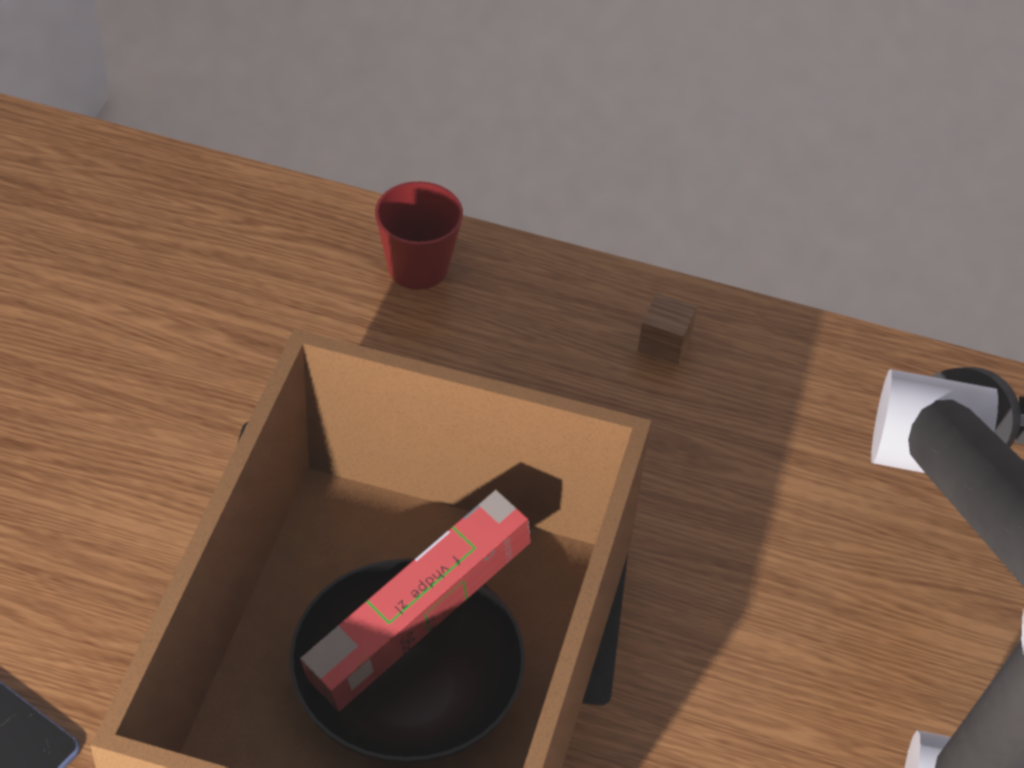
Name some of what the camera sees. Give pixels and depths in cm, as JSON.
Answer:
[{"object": "bowl", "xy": [423, 682], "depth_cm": 156.5}, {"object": "cup", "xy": [418, 223], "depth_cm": 186.1}]

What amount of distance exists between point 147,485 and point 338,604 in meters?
0.224

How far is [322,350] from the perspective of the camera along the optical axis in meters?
1.572

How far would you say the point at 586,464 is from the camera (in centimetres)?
158.6

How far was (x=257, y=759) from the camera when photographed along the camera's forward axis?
59.76 inches

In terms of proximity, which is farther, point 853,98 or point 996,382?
point 853,98

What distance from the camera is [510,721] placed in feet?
5.088

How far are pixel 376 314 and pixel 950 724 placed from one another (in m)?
0.641

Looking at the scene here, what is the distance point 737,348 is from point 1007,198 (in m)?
1.422

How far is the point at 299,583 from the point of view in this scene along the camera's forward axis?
1.624m

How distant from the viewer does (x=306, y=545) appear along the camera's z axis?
64.92 inches

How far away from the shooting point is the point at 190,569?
4.686 ft

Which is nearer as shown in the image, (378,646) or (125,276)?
(378,646)

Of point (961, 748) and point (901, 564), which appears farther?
point (901, 564)

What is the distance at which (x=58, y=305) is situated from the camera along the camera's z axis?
1.811m

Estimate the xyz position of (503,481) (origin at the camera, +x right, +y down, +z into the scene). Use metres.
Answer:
(-0.007, 0.082, 1.635)

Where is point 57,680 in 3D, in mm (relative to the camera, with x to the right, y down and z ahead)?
(-364, 237, 1558)

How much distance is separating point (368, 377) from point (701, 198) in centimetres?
156.1
